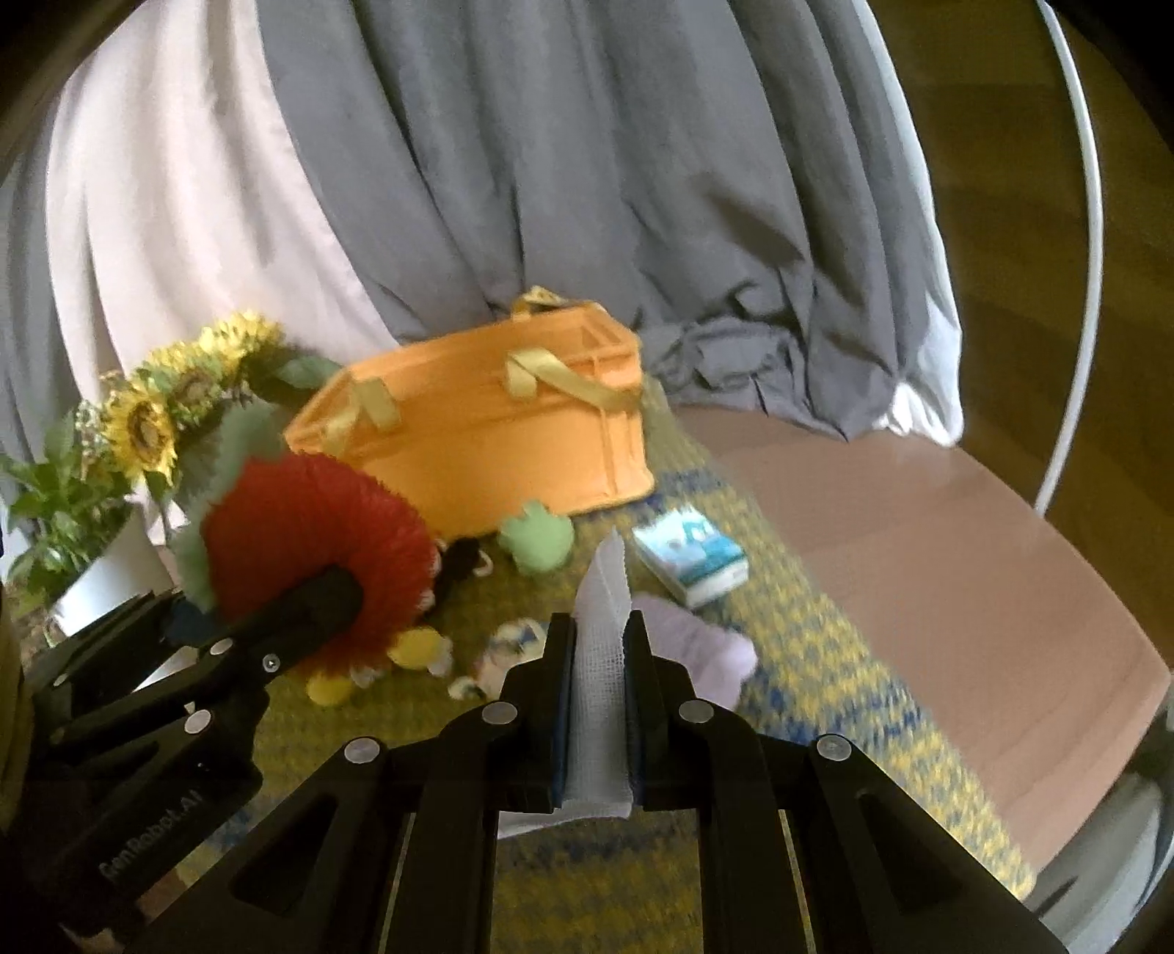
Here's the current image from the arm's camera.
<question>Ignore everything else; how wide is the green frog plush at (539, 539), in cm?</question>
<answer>Roughly 5.3 centimeters.</answer>
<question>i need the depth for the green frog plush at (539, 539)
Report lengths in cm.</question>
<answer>Somewhere near 33.1 centimeters.</answer>
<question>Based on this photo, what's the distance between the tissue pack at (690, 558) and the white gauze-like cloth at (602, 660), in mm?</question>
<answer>My estimate is 201 millimeters.</answer>
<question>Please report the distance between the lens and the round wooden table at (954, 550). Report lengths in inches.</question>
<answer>About 11.3 inches.</answer>
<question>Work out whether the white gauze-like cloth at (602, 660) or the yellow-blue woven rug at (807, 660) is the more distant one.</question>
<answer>Probably the yellow-blue woven rug.</answer>
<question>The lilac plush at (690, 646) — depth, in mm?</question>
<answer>That's 227 millimeters.</answer>
